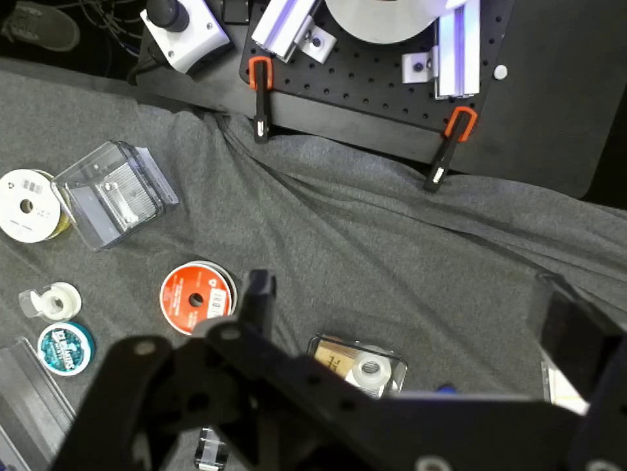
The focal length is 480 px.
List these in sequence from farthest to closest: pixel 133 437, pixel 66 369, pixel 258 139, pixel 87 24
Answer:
1. pixel 87 24
2. pixel 66 369
3. pixel 258 139
4. pixel 133 437

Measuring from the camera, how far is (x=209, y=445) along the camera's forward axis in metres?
0.652

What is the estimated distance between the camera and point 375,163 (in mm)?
614

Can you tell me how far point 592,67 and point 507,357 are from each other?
0.386 meters

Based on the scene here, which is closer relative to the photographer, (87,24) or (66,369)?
(66,369)

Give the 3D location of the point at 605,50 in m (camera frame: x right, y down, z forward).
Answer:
(0.354, -0.224, 0.580)

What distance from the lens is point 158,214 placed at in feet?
2.094

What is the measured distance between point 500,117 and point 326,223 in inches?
10.20

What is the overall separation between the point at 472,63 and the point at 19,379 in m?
0.772

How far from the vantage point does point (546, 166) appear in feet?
1.993

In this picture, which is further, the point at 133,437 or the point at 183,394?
the point at 183,394

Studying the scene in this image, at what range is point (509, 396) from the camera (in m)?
0.658

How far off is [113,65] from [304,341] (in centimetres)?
54.7

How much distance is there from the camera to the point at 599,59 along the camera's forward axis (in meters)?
0.582

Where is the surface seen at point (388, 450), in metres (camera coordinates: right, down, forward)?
(0.011, 0.032, 0.072)

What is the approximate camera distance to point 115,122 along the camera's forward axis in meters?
0.652

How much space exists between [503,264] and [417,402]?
23.02 inches

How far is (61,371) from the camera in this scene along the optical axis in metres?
0.701

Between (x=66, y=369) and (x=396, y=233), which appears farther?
(x=66, y=369)

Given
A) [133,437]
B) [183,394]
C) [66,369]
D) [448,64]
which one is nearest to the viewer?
[133,437]

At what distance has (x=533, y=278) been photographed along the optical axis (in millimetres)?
629

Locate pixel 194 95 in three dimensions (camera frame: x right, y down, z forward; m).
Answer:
(-0.155, -0.184, 0.630)

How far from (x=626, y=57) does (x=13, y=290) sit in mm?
881
